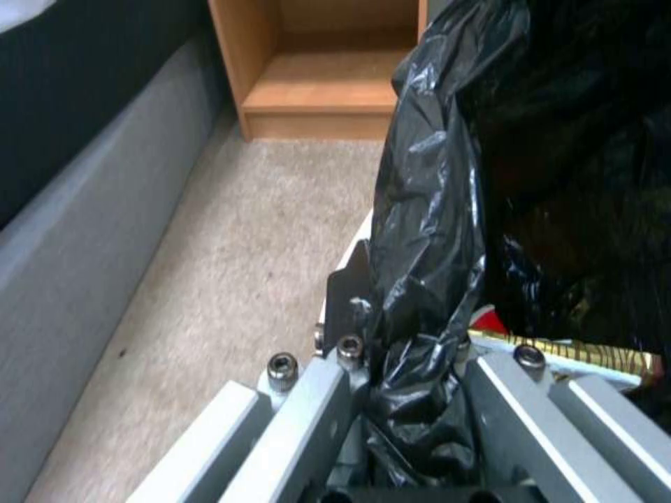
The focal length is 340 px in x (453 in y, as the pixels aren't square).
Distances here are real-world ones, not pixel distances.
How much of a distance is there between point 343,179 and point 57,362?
0.476m

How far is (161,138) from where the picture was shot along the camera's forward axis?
59.5cm

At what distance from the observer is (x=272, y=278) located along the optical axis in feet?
1.748

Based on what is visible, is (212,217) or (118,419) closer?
(118,419)

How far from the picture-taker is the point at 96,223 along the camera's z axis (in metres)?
0.463

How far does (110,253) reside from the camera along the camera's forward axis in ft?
1.608

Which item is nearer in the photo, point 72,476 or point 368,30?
point 72,476

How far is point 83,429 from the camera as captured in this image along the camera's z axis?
1.433ft

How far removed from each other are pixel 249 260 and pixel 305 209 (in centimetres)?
12.3

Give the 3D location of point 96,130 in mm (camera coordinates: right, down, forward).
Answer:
(-332, -132, 466)

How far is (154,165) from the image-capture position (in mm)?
576

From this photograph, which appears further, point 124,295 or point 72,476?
point 124,295

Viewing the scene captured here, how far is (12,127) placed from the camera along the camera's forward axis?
0.370 meters

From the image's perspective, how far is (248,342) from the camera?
0.477 metres

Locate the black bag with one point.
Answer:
(426, 279)

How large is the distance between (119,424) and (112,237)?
0.649 feet

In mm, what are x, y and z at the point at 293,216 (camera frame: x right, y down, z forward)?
(-73, -52, 605)

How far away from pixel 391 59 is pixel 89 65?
0.565 metres
